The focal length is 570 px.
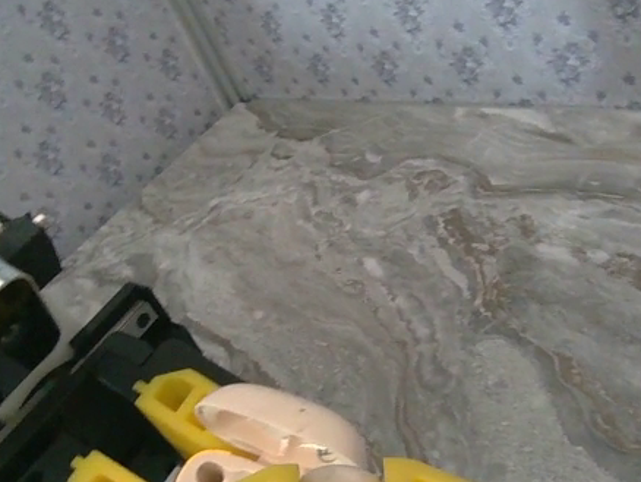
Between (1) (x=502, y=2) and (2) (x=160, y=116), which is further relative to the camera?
(2) (x=160, y=116)

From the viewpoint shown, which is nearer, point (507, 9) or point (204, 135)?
point (507, 9)

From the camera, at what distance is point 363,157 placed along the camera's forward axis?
2.147 feet

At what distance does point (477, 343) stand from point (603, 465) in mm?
120

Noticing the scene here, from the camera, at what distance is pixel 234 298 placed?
55.8 cm

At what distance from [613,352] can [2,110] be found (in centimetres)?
71.4

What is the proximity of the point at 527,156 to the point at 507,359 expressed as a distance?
23.6 cm

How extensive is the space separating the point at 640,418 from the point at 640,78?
326mm

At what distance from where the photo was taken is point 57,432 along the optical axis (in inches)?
7.30

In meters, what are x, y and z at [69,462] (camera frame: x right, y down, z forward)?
(-0.078, 0.069, 0.176)

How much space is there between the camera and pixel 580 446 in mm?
329

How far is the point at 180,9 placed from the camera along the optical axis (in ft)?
2.783

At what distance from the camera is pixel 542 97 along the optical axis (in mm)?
589

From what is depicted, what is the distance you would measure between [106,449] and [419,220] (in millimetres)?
387

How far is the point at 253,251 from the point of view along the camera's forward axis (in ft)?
1.976

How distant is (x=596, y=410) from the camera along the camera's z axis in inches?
13.42

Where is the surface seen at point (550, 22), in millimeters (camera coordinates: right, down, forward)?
(213, -201, 530)

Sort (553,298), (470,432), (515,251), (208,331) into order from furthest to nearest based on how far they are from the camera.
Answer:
(208,331)
(515,251)
(553,298)
(470,432)

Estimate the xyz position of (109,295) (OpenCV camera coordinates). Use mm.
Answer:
(-238, 62, 648)

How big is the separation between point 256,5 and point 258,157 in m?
0.204

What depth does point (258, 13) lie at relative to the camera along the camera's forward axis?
781 mm

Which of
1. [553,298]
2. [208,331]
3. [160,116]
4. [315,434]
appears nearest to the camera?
[315,434]

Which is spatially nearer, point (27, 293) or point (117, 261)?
point (27, 293)
